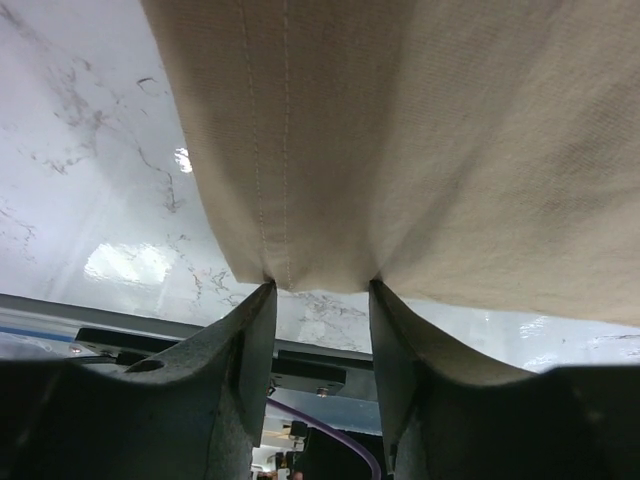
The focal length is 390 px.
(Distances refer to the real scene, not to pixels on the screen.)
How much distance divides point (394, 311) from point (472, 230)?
0.031 metres

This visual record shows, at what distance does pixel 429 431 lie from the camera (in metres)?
0.061

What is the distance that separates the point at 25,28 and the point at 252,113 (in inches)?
1.69

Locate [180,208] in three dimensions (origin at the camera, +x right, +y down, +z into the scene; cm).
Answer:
(-4.4, -1.0, 11.9)

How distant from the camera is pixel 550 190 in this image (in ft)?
0.291

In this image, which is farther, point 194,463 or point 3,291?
point 3,291

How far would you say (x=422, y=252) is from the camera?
0.120m

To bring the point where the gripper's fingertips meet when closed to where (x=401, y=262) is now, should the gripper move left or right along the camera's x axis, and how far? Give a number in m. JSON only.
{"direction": "right", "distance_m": 0.026}

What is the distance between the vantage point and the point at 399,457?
84 millimetres

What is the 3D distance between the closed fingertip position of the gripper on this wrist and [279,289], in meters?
0.027

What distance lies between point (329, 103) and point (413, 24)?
0.83 inches

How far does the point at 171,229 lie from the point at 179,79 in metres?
0.068

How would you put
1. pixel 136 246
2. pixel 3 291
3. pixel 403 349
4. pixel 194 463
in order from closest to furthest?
pixel 194 463
pixel 403 349
pixel 136 246
pixel 3 291

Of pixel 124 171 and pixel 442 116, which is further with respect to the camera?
pixel 124 171

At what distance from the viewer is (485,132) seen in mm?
77

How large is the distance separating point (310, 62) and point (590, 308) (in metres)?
0.133

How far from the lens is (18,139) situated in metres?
0.100

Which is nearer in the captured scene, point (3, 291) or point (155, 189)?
point (155, 189)

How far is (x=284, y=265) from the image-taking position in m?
0.138

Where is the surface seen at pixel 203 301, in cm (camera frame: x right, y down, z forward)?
(-6.2, 3.0, 19.9)

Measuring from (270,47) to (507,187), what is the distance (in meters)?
0.060

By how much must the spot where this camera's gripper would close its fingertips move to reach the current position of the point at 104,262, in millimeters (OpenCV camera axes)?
(-94, -10, 19)

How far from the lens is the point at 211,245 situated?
5.50 inches

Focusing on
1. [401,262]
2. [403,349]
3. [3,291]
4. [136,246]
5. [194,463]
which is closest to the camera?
[194,463]

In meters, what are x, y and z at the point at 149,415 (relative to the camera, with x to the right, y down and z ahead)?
(-0.022, 0.021, 0.047)

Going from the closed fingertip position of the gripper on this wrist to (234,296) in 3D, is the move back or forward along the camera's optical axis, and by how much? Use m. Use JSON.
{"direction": "forward", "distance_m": 0.035}

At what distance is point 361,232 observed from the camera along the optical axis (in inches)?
4.52
